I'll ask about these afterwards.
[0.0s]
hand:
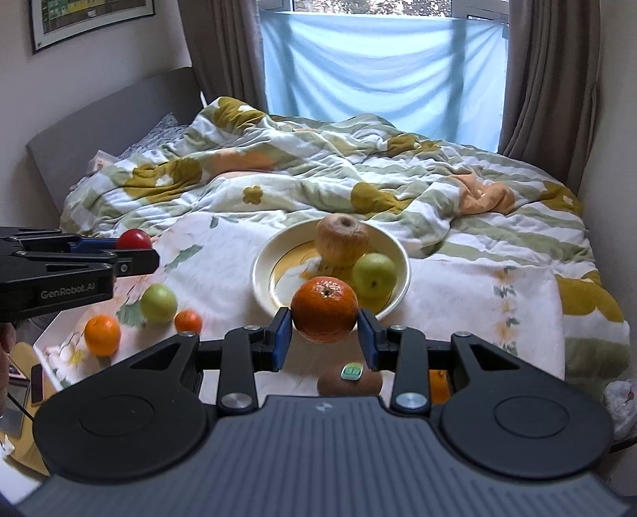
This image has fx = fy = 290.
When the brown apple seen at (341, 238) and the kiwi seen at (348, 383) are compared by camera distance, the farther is the brown apple.
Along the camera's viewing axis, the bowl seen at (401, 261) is 14.3 inches out.
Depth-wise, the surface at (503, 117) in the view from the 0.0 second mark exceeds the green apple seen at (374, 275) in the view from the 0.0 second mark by 29.9 inches.
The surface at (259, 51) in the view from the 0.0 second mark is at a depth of 50.1 inches.
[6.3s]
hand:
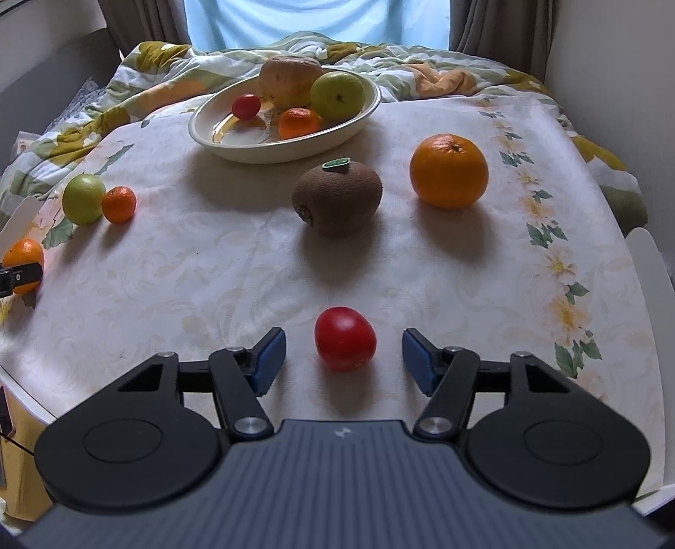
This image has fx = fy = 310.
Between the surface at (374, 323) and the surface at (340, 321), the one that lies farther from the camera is the surface at (374, 323).
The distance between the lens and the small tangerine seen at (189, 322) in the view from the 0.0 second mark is 12.3 inches.
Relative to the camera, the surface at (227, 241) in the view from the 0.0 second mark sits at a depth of 18.1 inches.
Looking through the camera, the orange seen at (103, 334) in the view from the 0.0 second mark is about 11.1 inches away.
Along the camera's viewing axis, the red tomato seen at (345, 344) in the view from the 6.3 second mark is 5.0 inches out.
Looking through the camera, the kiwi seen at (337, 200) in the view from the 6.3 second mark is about 7.2 inches away.
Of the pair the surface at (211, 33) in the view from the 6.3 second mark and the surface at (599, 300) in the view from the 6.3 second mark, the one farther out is the surface at (211, 33) in the view from the 6.3 second mark.
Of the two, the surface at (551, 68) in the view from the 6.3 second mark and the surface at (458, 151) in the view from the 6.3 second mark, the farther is the surface at (551, 68) in the view from the 6.3 second mark.
